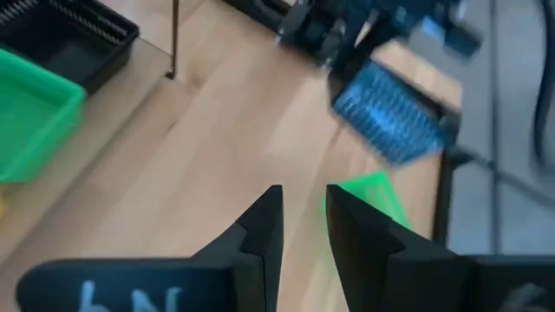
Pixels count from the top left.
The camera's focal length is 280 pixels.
Tell me the along-axis distance from the gripper's tips to the black basket at (72, 35).
0.304 m
Tell me the along-axis distance from the gripper's tips to the green basket at (41, 98).
0.223 m
Is the black basket at (72, 35) on the gripper's right or left side?
left
Which way should I jog the tool to line it up with the green basket at (41, 98), left or right?
left
